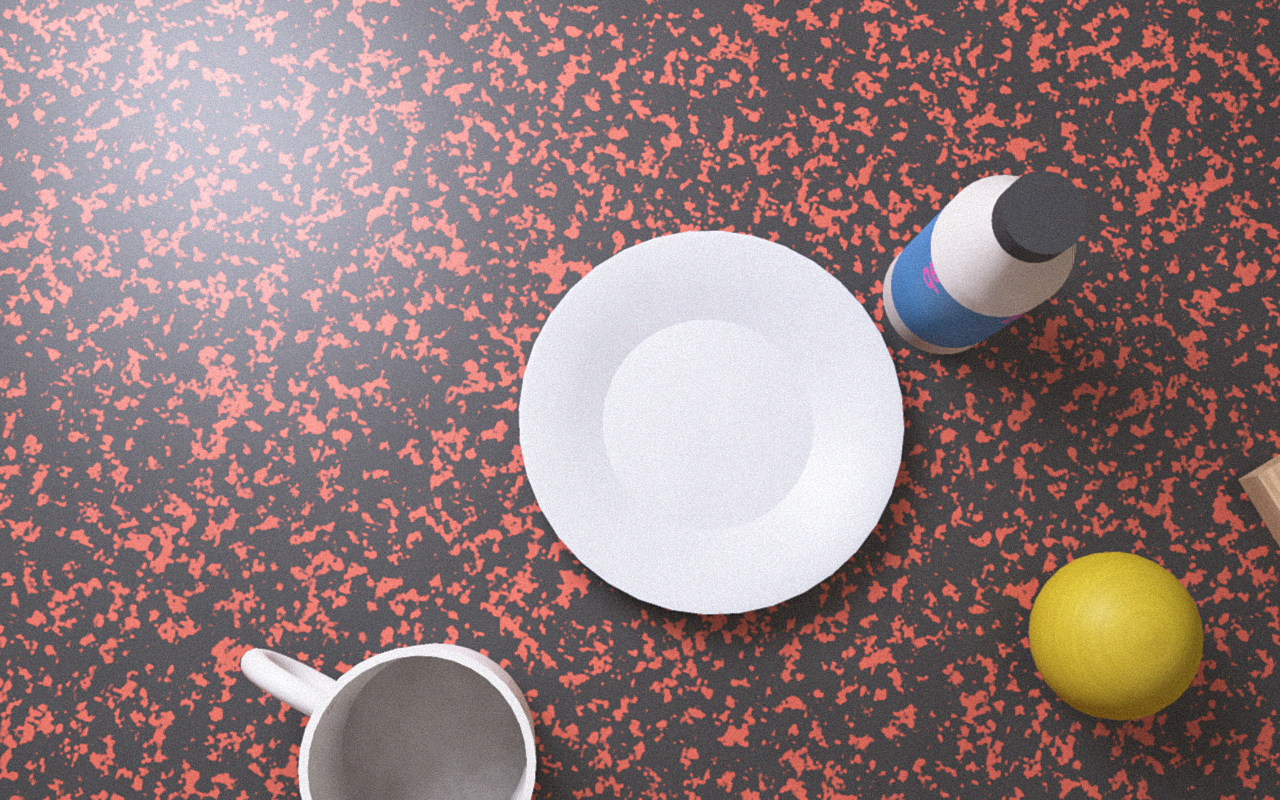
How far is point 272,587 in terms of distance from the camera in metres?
0.617

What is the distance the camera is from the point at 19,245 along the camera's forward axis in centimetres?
63.0

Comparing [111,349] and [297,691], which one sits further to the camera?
[111,349]

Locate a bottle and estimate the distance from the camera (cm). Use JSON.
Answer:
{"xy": [985, 260], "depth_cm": 54.5}

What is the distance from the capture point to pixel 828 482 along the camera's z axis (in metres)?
0.630

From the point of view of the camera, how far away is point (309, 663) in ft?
2.013

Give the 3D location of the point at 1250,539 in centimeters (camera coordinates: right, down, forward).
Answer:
(26.3, 6.0, 64.9)

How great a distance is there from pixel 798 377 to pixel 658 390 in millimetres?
60

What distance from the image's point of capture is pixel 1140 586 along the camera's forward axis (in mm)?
580

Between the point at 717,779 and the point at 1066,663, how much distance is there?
0.485 feet

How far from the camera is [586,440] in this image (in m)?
0.627

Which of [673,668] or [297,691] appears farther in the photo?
[673,668]

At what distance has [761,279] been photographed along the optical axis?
25.07 inches

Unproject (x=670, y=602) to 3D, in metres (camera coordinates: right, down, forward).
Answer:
(0.012, 0.082, 0.608)

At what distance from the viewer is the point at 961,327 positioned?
598mm

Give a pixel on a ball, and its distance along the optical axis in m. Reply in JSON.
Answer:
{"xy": [1116, 636], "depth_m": 0.573}

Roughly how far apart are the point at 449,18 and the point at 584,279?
13.5cm

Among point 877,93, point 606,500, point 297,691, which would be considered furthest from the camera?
point 877,93

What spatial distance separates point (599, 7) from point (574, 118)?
0.052 meters
